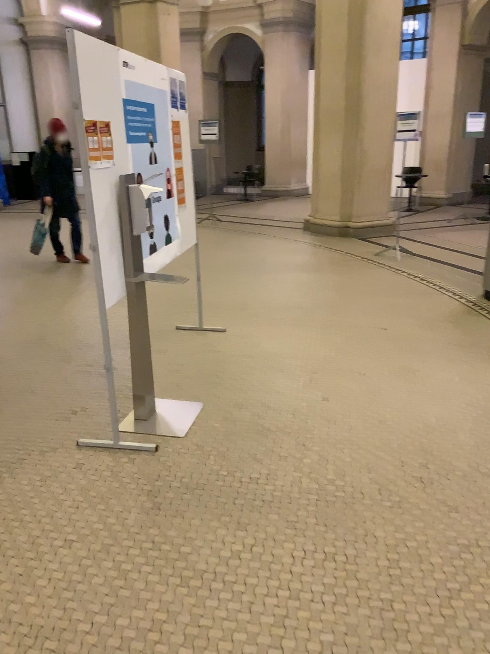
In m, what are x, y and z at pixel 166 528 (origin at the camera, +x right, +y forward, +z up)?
(-0.32, 2.21, -0.85)

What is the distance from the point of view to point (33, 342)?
168 inches

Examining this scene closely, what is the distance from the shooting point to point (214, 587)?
1.91 metres

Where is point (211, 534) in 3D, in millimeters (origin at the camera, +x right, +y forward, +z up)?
(-129, 2180, -861)

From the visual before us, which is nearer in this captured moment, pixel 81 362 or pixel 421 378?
pixel 421 378

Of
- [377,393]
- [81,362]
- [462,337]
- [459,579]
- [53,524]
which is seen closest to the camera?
[459,579]

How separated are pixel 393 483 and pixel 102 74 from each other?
2.27 m

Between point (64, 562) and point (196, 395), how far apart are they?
1.44 meters

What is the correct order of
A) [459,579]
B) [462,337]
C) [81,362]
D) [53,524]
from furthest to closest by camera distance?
[462,337], [81,362], [53,524], [459,579]

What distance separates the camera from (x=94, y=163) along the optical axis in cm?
247

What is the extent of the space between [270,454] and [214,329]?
6.08 ft

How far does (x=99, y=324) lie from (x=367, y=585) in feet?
5.18

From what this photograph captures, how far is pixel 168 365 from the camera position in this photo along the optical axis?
149 inches

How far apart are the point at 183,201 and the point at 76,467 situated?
2115mm

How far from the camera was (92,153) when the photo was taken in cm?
245

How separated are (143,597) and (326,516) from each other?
81 cm

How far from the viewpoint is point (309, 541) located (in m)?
2.13

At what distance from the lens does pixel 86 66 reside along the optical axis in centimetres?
238

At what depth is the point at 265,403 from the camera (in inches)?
127

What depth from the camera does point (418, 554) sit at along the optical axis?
205cm

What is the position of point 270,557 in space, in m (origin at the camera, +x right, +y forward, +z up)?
(0.10, 2.06, -0.90)

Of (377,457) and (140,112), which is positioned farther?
(140,112)

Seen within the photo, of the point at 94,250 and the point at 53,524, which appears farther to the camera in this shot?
the point at 94,250
